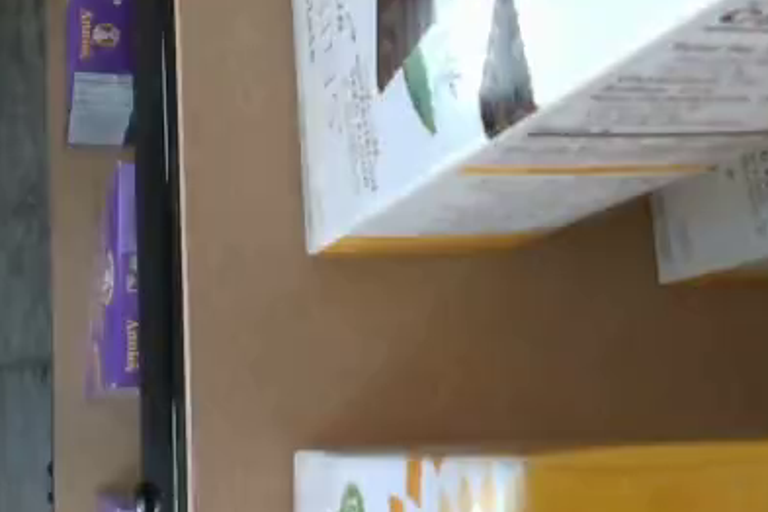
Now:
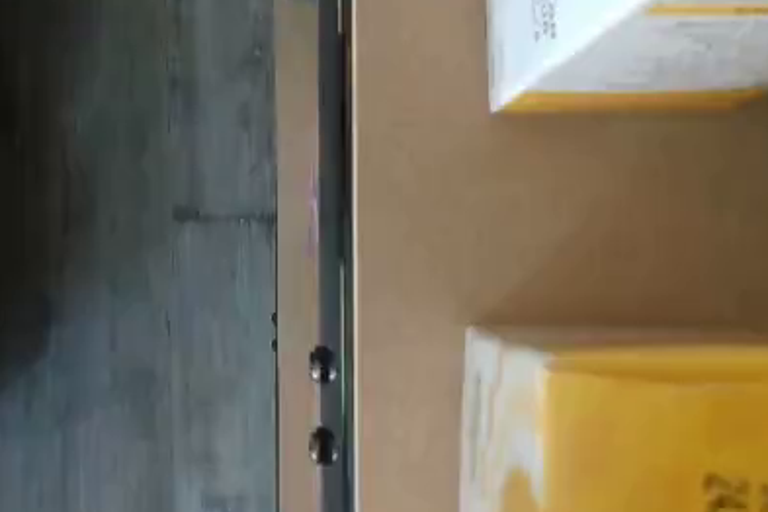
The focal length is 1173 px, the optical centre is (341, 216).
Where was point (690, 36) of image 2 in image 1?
[490, 190]
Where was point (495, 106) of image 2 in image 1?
[313, 248]
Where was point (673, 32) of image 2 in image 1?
[477, 187]
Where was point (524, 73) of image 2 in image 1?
[345, 219]
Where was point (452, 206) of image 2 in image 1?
[277, 340]
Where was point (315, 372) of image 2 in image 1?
[139, 508]
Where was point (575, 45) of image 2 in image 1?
[395, 197]
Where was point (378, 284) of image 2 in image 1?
[211, 416]
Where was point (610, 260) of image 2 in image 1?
[417, 385]
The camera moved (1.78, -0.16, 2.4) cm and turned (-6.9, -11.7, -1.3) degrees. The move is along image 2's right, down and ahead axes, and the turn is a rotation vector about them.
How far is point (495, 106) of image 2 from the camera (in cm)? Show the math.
Same point in image 1: (313, 248)
Lens distortion: small
Without the rotation = (313, 248) rotated by (6.9, 11.7, 1.3) degrees = (556, 107)
Parallax in x = 556 - 495 = 61 px
Pixels from centre = 556 - 341 = 215 px
Depth = (focal length * move right - pixels from centre * move ahead) / parallax = (1173 * 1.78 - 215 * 2.4) / 61 = (2087.94 - 516) / 61 = 1571.94 / 61 = 25.8 cm
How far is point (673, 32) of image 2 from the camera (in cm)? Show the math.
Same point in image 1: (477, 187)
Lens distortion: small
Without the rotation = (477, 187) rotated by (6.9, 11.7, 1.3) degrees = (735, 45)
Parallax in x = 735 - 673 = 62 px
Pixels from centre = 735 - 341 = 394 px
Depth = (focal length * move right - pixels from centre * move ahead) / parallax = (1173 * 1.78 - 394 * 2.4) / 62 = (2087.94 - 945.6) / 62 = 1142.34 / 62 = 18.4 cm
